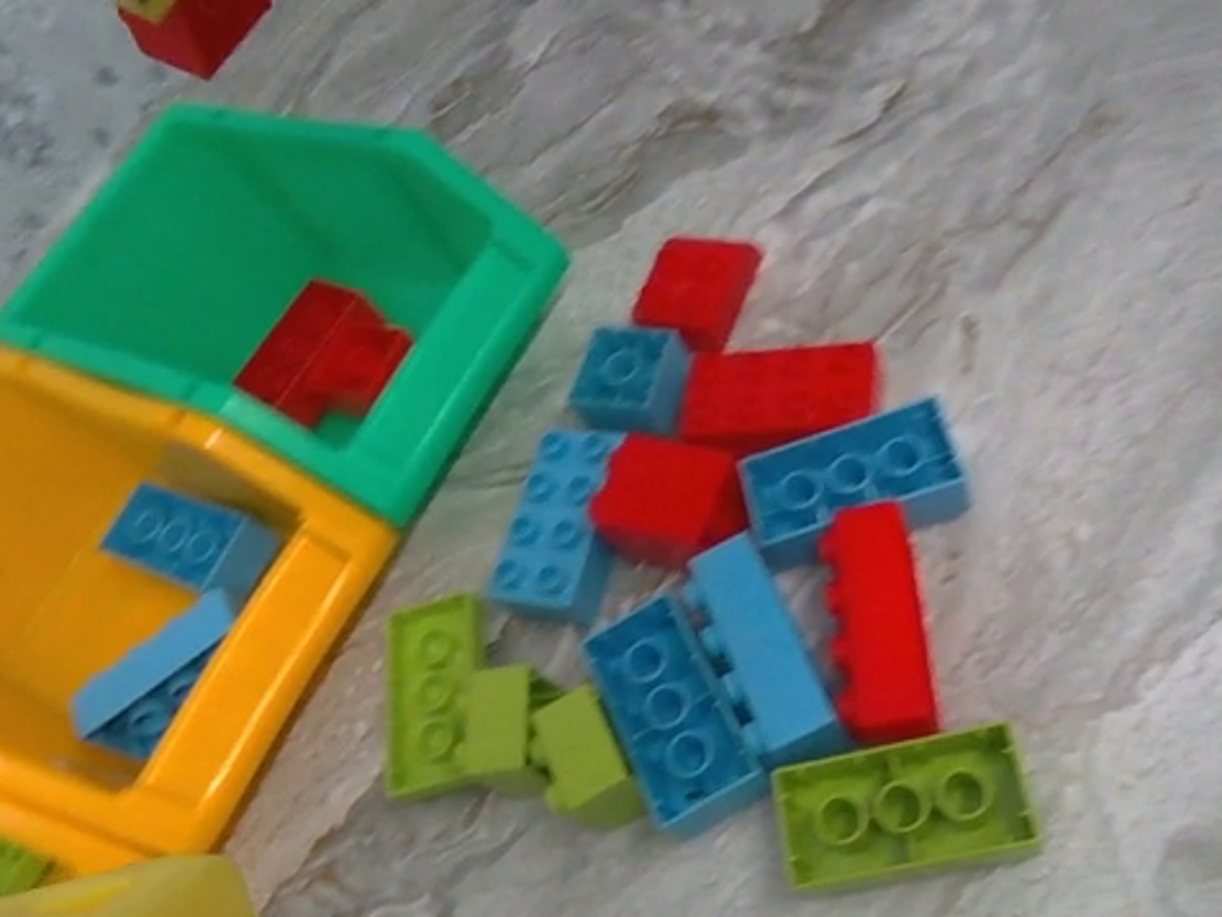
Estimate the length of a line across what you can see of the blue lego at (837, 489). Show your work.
Actual size ~ 6.4 cm
Opposite edges: (751, 516), (955, 454)
Size in pixels = sqrt((955 - 751)**2 + (516 - 454)**2) = 213 px
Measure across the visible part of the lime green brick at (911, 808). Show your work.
Actual size ~ 6.4 cm
Opposite edges: (782, 831), (1025, 788)
Size in pixels = sqrt((1025 - 782)**2 + (831 - 788)**2) = 247 px
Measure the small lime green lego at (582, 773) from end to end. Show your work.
Actual size ~ 3.9 cm
Opposite edges: (551, 704), (608, 827)
Size in pixels = sqrt((608 - 551)**2 + (827 - 704)**2) = 136 px
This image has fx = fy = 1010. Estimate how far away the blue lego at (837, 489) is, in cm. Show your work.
Depth = focal length * actual size / size in pixels = 1010 * 6.4 / 213 = 30.3 cm
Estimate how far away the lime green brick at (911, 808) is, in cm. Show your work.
Depth = focal length * actual size / size in pixels = 1010 * 6.4 / 247 = 26.2 cm
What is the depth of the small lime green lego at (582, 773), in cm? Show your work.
Depth = focal length * actual size / size in pixels = 1010 * 3.9 / 136 = 29.0 cm
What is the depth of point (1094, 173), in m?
0.352
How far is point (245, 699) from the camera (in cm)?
31.3
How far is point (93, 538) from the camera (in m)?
0.412
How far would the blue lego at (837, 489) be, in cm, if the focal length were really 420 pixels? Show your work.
Depth = focal length * actual size / size in pixels = 420 * 6.4 / 213 = 12.6 cm
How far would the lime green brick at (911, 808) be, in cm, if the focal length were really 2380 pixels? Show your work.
Depth = focal length * actual size / size in pixels = 2380 * 6.4 / 247 = 61.7 cm
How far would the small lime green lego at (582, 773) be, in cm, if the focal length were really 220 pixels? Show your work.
Depth = focal length * actual size / size in pixels = 220 * 3.9 / 136 = 6.3 cm
